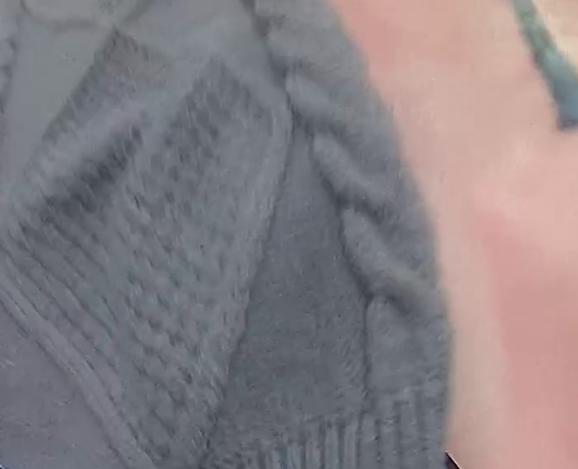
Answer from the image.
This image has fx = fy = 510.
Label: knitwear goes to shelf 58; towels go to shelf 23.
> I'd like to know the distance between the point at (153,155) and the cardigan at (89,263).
Around 3.5 cm.
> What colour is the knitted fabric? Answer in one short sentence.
The knitted fabric is grey.
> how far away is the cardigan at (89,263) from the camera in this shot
Maybe 12.7 cm.
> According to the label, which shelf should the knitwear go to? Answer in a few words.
Shelf 58
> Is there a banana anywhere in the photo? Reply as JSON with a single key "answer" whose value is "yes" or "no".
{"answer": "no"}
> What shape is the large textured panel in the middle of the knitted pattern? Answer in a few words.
A diamond shape
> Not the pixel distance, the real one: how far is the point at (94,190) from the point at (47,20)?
~11.9 cm
